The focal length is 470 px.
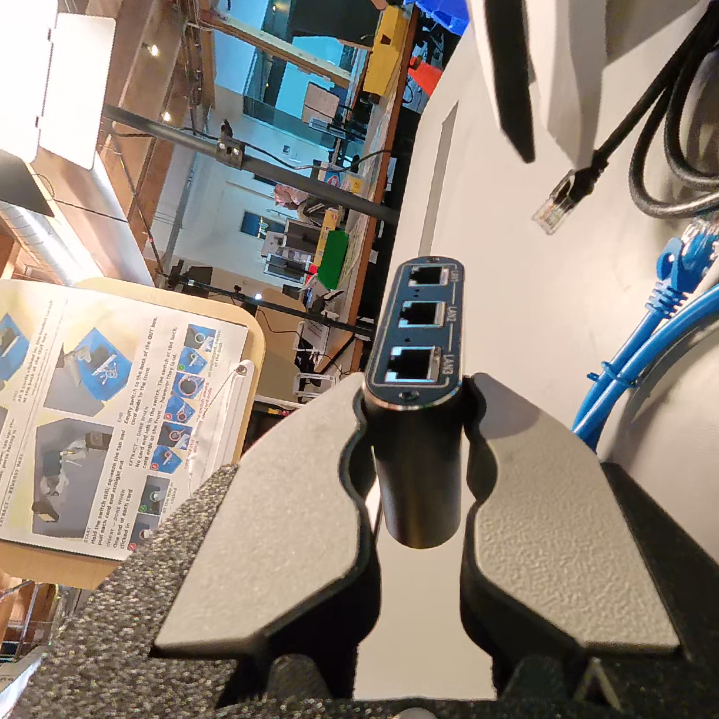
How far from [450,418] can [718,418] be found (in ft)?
0.338

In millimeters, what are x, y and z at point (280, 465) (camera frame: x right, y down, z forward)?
(-15, 22, 93)

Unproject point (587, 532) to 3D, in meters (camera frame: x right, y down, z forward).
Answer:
(0.038, 0.029, 0.071)

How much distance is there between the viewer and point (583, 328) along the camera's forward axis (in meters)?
0.224

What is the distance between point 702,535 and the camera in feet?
0.433

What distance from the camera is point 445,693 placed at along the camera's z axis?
0.249m

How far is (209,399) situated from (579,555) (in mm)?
538

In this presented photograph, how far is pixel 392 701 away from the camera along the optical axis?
0.048 meters

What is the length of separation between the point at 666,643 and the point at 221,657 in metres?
0.058

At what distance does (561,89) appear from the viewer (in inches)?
6.63

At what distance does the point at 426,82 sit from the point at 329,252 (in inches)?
108.56

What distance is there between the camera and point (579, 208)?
259 millimetres

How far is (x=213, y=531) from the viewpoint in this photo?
0.260ft

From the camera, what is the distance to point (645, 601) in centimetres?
5.9

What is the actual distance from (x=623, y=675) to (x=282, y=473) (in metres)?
0.065

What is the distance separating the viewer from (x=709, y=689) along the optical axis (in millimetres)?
48

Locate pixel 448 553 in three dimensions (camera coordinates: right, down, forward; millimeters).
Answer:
(58, 129, 293)
